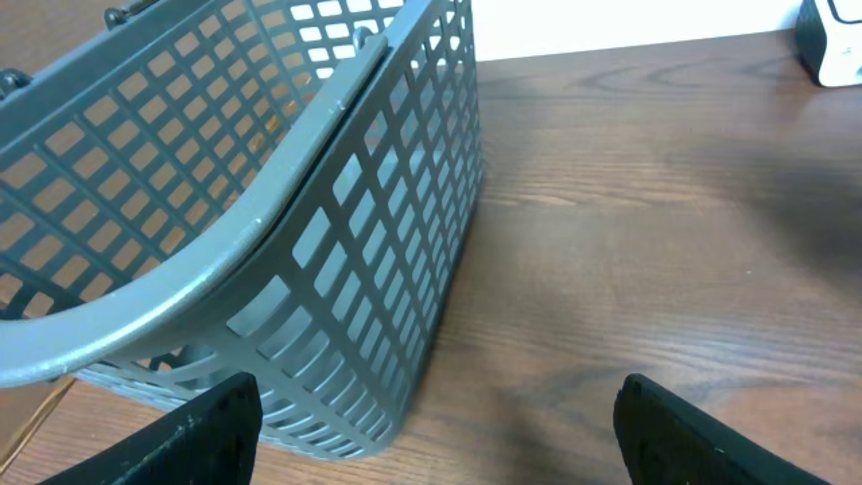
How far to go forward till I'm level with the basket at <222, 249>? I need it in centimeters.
4.0cm.

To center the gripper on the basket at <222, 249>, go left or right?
Left.

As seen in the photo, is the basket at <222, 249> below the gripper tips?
No.

